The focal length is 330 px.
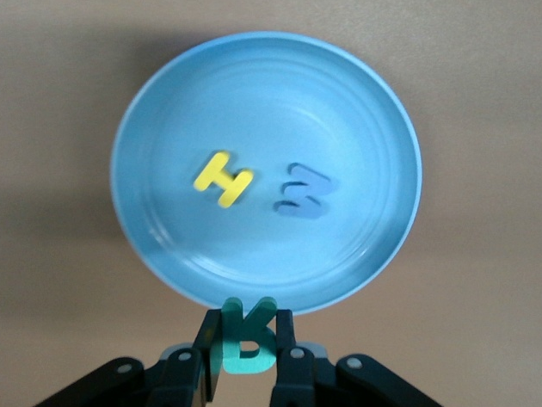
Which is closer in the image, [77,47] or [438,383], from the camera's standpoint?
[77,47]

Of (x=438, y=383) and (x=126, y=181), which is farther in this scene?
(x=438, y=383)

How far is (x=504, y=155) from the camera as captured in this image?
0.227 metres

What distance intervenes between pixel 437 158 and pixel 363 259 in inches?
3.44

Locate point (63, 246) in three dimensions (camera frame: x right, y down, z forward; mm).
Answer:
(-163, 34, 260)

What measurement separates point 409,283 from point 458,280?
4.1 cm

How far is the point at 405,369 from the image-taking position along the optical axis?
0.319 meters

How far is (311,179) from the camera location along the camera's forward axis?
8.88 inches

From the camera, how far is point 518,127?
219mm

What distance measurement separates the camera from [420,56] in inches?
7.90

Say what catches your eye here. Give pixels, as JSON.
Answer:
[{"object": "teal letter", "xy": [243, 341]}]

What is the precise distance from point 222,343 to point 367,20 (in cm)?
19.2

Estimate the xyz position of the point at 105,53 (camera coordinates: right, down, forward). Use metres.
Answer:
(-0.100, -0.091, 0.200)

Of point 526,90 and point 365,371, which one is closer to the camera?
point 365,371

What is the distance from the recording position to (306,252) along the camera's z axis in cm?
25.2

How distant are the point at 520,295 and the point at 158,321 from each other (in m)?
0.312

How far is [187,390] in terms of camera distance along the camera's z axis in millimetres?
91

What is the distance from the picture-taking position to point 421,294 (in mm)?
279
